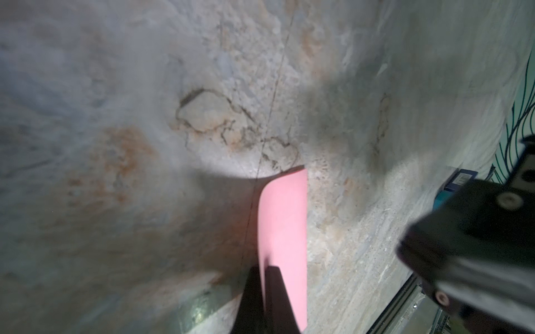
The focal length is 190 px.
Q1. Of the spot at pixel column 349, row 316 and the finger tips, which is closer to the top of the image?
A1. The finger tips are nearer the top of the image than the spot at pixel column 349, row 316.

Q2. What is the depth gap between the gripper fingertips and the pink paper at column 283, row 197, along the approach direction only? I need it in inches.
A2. Approximately 0.6 in.

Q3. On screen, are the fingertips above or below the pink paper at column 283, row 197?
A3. The fingertips appear below the pink paper at column 283, row 197 in the photo.

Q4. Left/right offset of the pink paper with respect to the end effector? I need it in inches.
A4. For the pink paper: 0.4 in to the right.

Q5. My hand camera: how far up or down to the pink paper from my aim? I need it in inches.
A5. Nudge it 1.4 in up.

